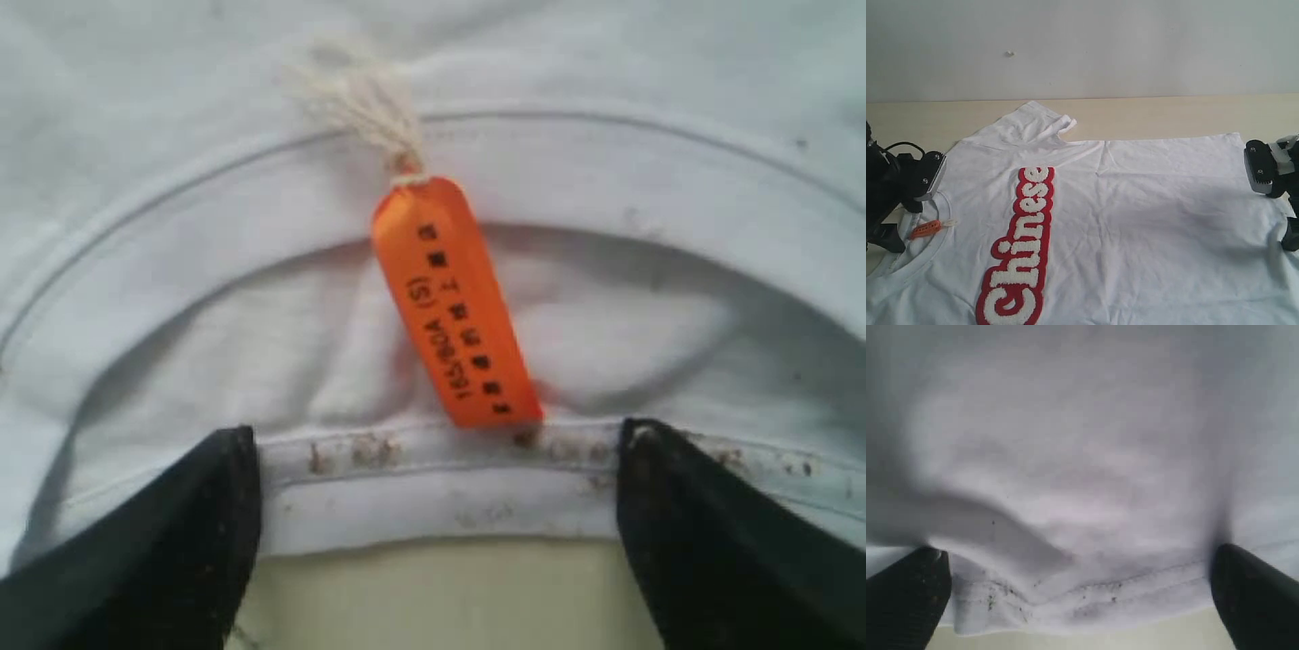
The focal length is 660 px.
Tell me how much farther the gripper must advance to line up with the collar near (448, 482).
7mm or so.
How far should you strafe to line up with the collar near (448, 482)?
Estimate: 2mm right.
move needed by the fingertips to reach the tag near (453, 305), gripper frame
About 2mm right, 32mm up and 0mm forward.
